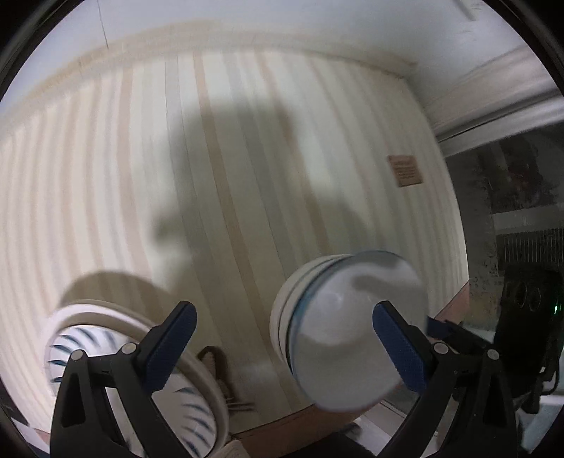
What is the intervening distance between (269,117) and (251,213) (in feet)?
0.37

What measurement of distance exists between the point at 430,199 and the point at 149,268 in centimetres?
40.9

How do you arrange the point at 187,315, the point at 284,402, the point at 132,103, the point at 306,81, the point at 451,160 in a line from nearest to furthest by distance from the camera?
1. the point at 187,315
2. the point at 132,103
3. the point at 284,402
4. the point at 306,81
5. the point at 451,160

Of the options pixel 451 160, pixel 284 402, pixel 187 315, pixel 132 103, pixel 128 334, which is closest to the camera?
pixel 187 315

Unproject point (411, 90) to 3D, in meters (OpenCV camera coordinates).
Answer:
(0.285, -0.332, 0.330)

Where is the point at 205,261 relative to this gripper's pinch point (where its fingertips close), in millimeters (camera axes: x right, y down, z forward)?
(-70, -15, 56)

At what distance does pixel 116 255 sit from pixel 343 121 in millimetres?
305

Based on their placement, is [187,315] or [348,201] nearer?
[187,315]

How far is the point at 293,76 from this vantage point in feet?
0.75

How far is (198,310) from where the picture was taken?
18.1 cm

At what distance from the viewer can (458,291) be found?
1.098 feet

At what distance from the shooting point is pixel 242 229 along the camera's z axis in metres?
0.20

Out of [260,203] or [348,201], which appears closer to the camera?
[260,203]

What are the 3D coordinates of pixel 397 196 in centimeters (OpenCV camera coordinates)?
(16.1, -6.2, 27.2)

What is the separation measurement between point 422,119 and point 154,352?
51.8 cm

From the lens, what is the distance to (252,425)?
0.19 m

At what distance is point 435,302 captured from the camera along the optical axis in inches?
11.86

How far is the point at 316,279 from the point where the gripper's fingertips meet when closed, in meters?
0.02

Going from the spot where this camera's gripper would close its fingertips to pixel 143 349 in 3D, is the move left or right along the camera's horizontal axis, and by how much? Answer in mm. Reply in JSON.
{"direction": "left", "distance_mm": 55}

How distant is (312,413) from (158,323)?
0.22 metres

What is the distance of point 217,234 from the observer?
19.1cm

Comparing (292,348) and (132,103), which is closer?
(292,348)

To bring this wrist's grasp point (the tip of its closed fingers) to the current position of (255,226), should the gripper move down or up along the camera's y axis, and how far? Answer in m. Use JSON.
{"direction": "up", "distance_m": 0.048}

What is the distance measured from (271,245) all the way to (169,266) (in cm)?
10.0

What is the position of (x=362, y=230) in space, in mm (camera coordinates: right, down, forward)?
(95, -11, 246)

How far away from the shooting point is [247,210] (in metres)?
0.20

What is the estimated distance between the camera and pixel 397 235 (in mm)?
268
